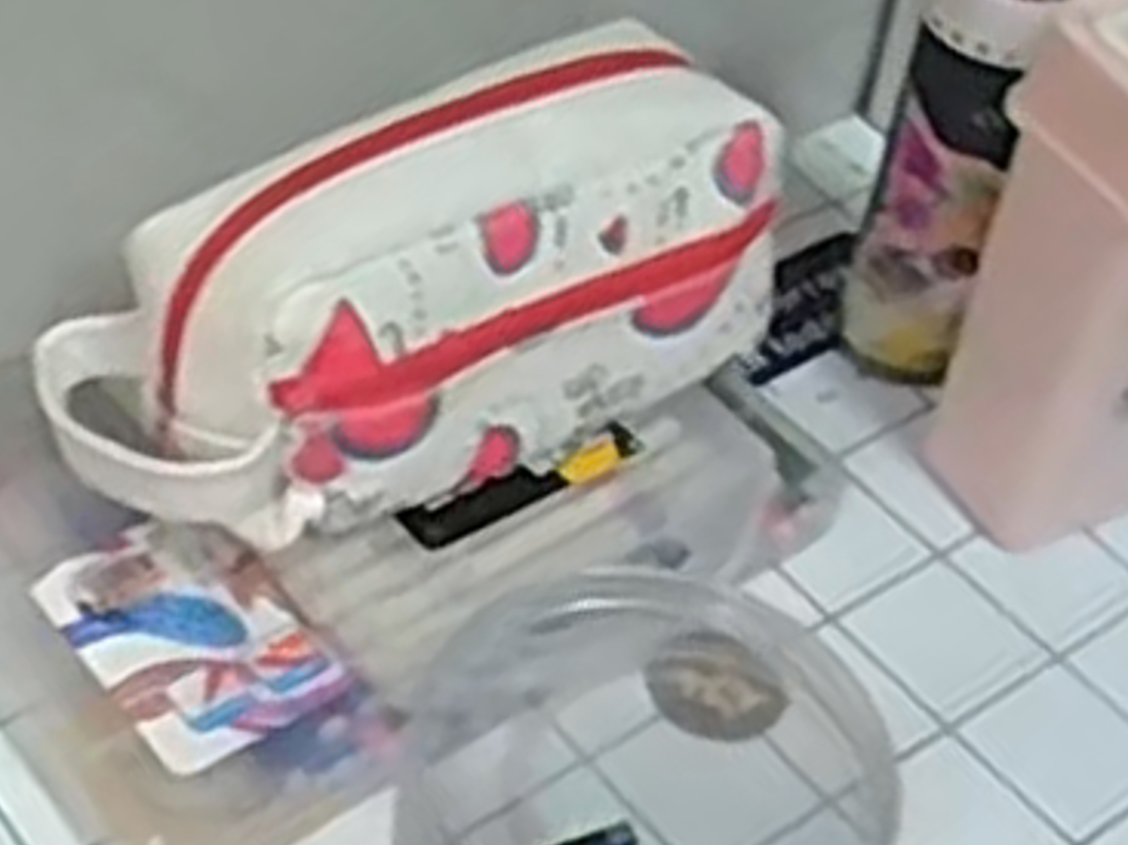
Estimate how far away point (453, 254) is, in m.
0.55
